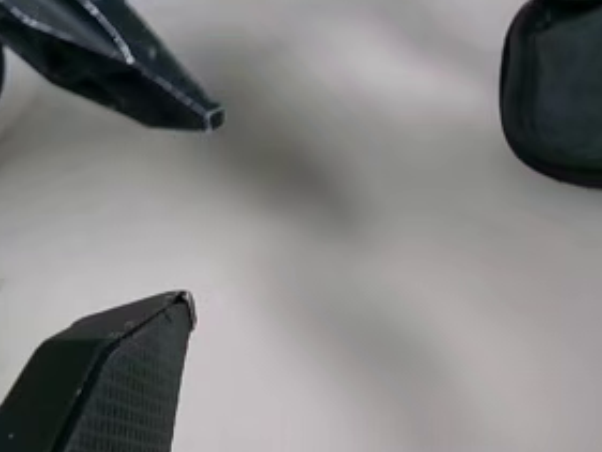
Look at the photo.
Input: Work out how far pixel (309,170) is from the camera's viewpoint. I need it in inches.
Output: approx. 10.1 inches
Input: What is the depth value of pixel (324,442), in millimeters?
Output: approx. 190 millimeters
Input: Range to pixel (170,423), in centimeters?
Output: approx. 9.8 centimeters
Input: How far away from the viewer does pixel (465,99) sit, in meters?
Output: approx. 0.270 meters
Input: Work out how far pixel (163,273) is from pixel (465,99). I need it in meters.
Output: approx. 0.111 meters
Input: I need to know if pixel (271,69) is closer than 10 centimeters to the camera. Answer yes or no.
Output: no
